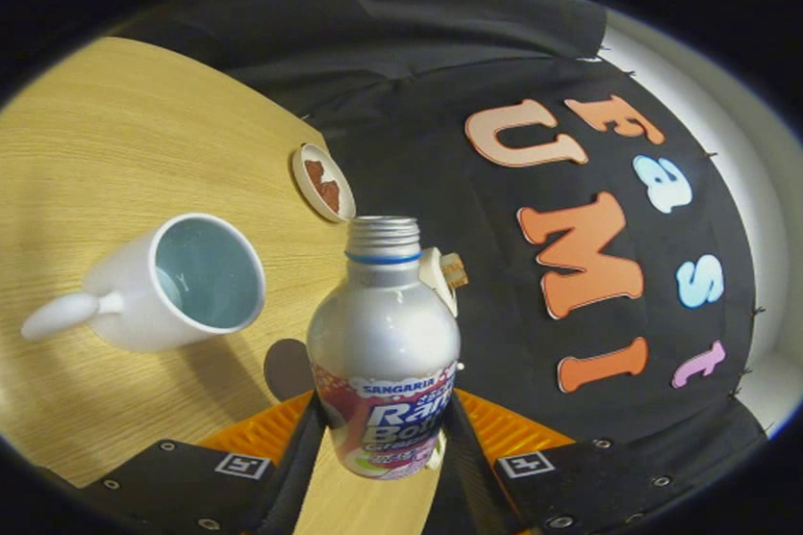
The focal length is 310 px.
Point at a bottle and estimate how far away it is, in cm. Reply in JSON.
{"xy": [383, 351], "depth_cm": 10.4}
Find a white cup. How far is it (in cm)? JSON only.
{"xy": [176, 282], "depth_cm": 19.7}
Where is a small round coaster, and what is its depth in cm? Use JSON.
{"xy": [324, 182], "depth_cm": 63.1}
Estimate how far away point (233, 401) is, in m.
0.236
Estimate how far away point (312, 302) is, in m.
0.442
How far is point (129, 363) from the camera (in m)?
0.155
